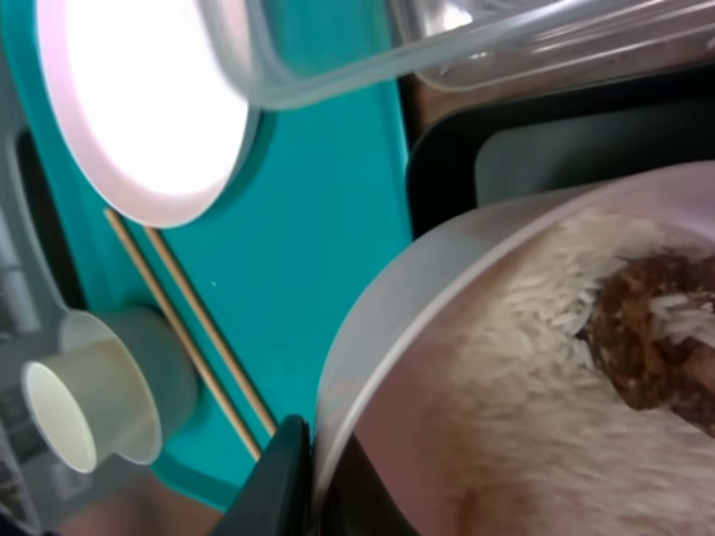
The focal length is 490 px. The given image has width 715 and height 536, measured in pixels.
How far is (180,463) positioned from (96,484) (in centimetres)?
7.9

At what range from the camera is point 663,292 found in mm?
108

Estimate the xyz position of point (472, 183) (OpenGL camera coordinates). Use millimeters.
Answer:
(46, 34, -198)

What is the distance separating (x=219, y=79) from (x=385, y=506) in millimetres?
234

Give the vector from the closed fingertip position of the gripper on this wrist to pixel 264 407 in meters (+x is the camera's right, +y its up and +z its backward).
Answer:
(-0.052, -0.056, -0.217)

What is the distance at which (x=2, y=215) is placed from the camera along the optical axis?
333 millimetres

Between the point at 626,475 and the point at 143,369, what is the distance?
0.886ft

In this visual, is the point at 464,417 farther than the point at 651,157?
No

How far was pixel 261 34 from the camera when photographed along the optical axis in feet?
0.377

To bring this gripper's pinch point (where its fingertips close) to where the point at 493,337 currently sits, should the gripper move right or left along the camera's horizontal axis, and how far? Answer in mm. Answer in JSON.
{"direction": "right", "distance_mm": 39}

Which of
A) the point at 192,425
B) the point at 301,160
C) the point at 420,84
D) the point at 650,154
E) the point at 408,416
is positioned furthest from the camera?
the point at 192,425

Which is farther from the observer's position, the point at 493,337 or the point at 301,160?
the point at 301,160

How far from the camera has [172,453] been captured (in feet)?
1.312

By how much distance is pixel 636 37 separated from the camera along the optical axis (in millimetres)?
160

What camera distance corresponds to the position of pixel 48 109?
0.338 m

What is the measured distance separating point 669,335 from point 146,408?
0.951 ft

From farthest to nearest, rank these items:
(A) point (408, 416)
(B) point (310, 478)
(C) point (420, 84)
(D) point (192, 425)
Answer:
(D) point (192, 425)
(C) point (420, 84)
(A) point (408, 416)
(B) point (310, 478)

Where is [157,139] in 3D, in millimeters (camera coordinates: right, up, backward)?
(-121, 78, -282)

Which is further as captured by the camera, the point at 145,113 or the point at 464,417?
the point at 145,113

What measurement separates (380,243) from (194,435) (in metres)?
0.245

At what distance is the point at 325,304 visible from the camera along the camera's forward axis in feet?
0.847

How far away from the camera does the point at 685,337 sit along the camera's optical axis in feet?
0.364

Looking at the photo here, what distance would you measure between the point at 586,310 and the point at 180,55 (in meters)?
0.238

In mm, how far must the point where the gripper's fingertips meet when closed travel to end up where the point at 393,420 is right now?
22

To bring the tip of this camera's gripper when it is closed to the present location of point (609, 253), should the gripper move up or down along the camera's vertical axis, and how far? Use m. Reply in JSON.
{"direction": "up", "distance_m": 0.037}

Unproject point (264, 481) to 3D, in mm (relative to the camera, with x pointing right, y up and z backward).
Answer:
(-13, -30, -66)

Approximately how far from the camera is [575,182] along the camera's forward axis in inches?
7.11
